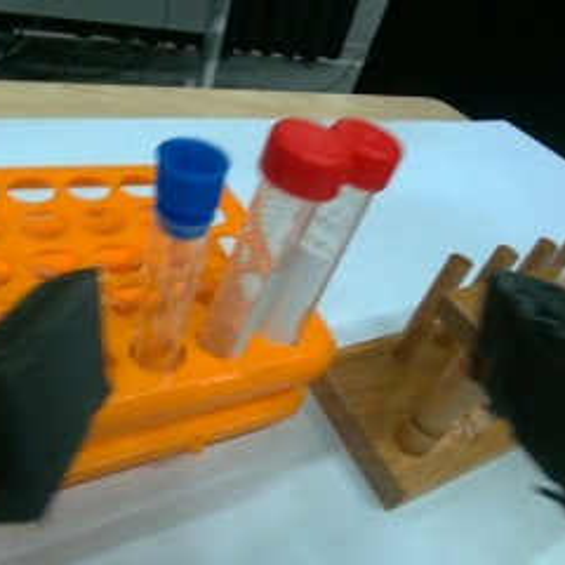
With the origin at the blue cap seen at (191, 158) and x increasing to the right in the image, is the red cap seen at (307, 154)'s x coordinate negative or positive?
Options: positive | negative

positive

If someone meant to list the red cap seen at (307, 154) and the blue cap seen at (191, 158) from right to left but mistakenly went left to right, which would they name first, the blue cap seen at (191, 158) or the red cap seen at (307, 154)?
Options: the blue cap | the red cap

the blue cap

